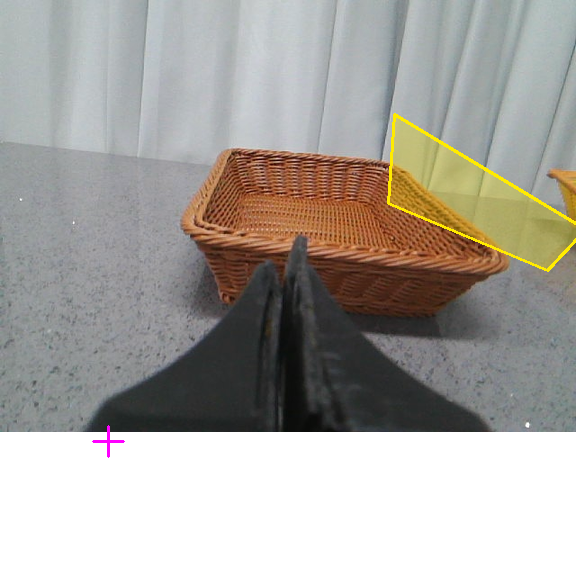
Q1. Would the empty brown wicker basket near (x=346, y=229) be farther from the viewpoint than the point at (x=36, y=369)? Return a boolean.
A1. true

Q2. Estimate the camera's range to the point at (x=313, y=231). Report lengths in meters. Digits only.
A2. 0.489

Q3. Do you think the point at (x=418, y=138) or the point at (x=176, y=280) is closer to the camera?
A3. point at (x=176, y=280)

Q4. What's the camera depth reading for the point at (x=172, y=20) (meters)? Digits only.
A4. 0.716

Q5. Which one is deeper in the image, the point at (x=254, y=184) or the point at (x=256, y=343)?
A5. point at (x=254, y=184)

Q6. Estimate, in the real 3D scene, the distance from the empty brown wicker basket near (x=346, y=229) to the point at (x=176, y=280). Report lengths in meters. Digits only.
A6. 0.211

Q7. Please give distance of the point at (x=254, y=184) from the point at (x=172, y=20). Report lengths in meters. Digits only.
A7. 0.319

